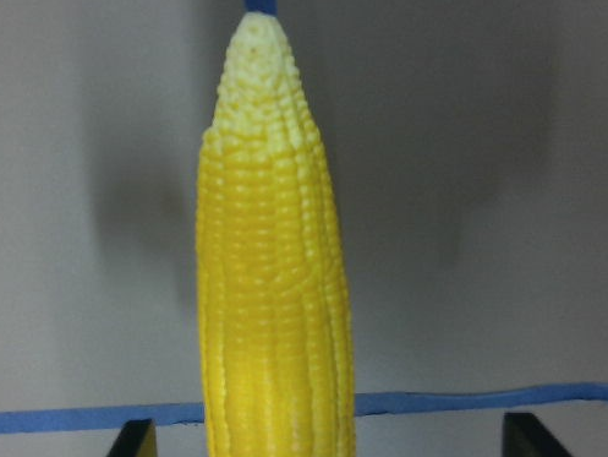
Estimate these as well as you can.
Query: How far into the scene is the spot at pixel [318, 77], counting from the camera? (Unit: centimetres)
Result: 18.7
Query: From the camera, how far is the spot at pixel [338, 373]? (Unit: centimetres)
Result: 17.4
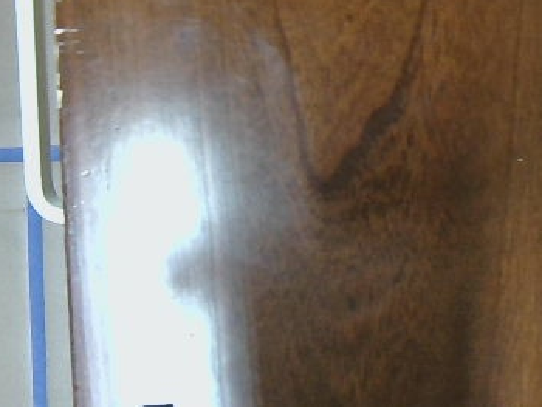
Query: How far into the scene is the spot at pixel [270, 228], counting from the camera? (Unit: centimetres)
Result: 27.8
Query: From the camera, how far is the spot at pixel [401, 121]? (Unit: centimetres)
Result: 26.7
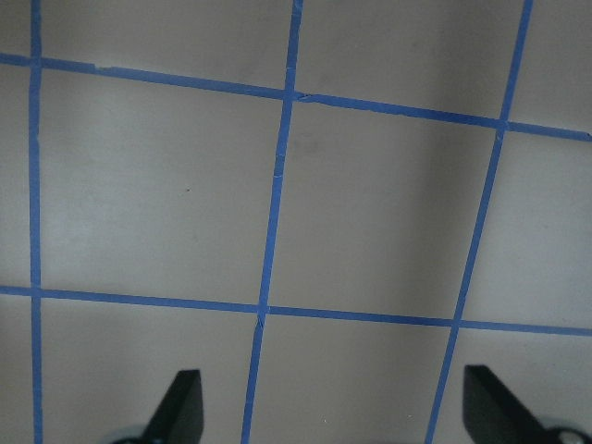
Query: How far into the scene is the spot at pixel [274, 345], counting from the camera? (Unit: centimetres)
Result: 50.9
Query: From the camera, how far is the spot at pixel [233, 389]? (Unit: centimetres)
Result: 51.8
